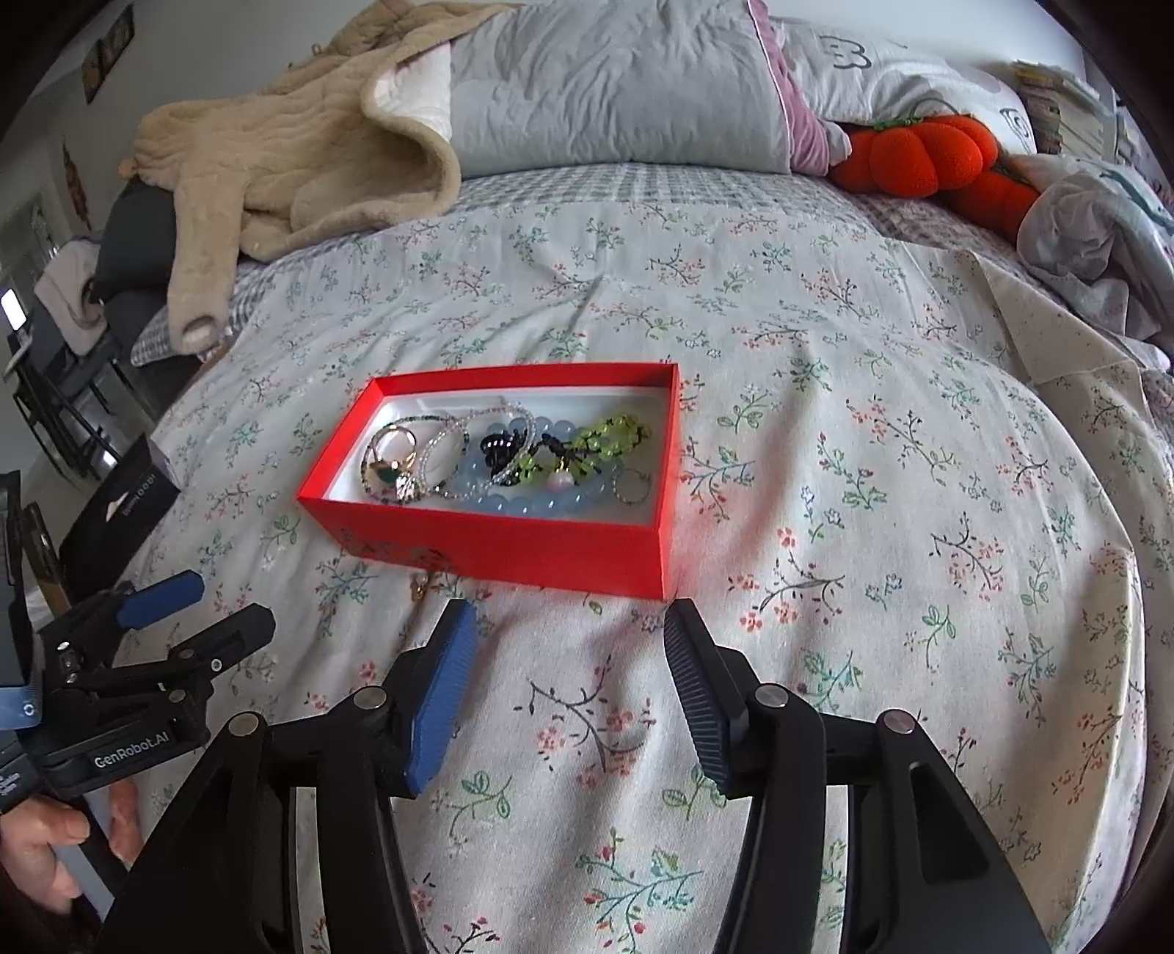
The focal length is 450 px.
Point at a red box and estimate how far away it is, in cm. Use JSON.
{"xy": [564, 555], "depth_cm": 17.6}
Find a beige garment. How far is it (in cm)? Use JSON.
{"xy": [315, 160], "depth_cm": 65.9}
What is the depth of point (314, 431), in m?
0.31
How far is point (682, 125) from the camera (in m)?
0.50
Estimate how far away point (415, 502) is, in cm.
20.8
